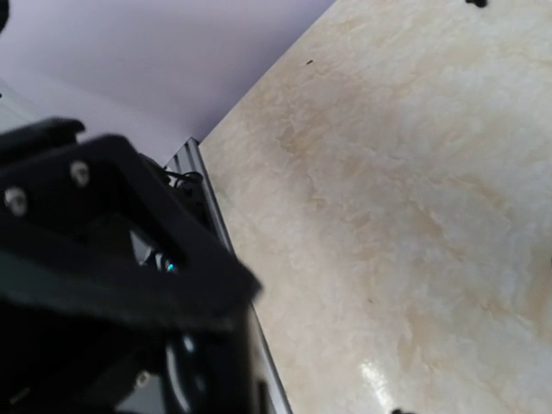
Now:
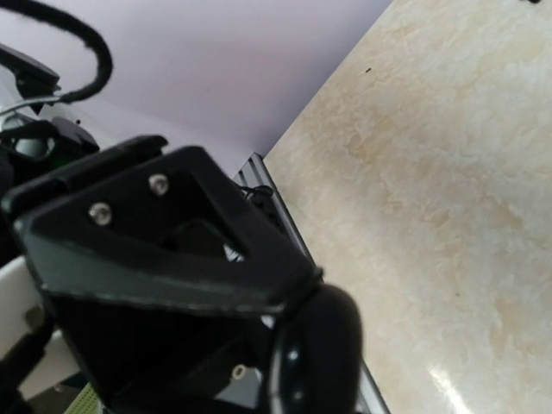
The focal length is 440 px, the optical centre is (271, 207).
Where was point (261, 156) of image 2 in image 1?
[198, 141]
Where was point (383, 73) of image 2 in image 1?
[323, 66]
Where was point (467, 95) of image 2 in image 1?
[402, 95]
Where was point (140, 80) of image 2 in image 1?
[77, 55]
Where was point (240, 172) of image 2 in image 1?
[175, 156]
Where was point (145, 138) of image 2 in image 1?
moved
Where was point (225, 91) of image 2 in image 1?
[164, 73]
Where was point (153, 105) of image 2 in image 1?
[89, 82]
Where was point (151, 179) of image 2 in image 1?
moved
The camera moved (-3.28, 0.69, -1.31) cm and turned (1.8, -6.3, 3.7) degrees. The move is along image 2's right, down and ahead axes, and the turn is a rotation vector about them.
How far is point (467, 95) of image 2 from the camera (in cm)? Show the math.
In image 1: (402, 95)
Lens distortion: too large to triangulate
Estimated depth ≈ 44.4 cm
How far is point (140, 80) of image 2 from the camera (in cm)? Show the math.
In image 1: (77, 55)
Lens distortion: too large to triangulate
Estimated depth ≈ 68.9 cm
